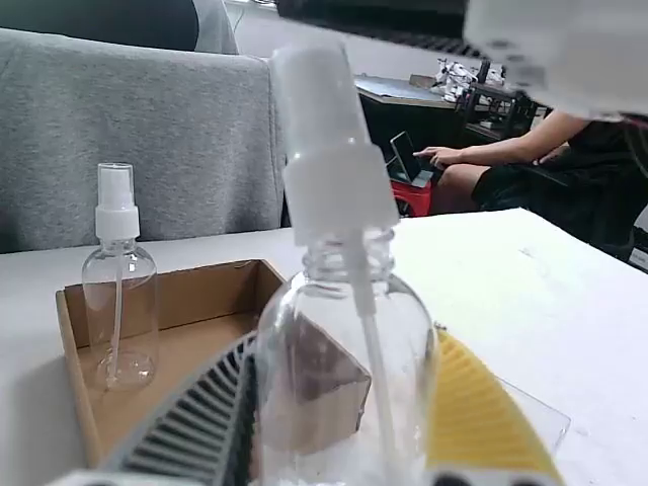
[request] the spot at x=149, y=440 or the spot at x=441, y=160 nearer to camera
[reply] the spot at x=149, y=440
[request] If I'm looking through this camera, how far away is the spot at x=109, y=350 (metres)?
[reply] about 0.287 m
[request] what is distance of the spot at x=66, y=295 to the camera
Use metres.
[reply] about 0.306 m
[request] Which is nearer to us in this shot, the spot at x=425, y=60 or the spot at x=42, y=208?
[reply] the spot at x=42, y=208
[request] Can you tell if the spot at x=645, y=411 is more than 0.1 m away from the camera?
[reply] yep
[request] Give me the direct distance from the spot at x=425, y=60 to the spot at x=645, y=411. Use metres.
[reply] about 2.057 m
